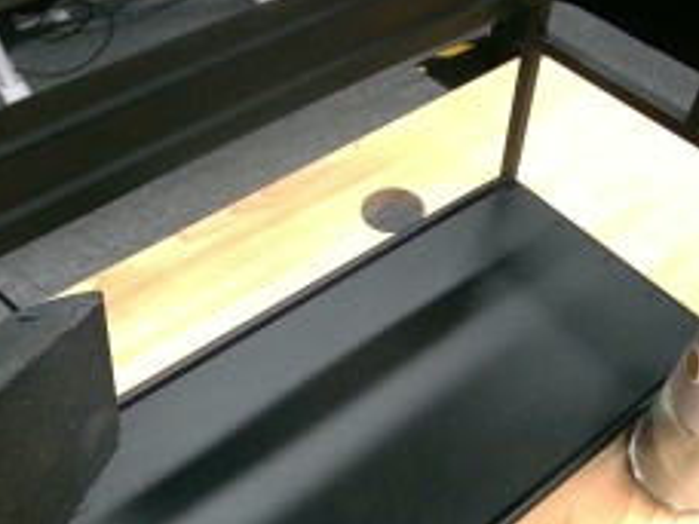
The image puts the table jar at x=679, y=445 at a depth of 32.0 cm.
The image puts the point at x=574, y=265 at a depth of 47.5 cm.
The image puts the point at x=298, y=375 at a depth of 42.0 cm.
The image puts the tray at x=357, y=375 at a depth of 42.0 cm.
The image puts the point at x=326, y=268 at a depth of 49.5 cm.
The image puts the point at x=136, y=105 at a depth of 26.3 cm.
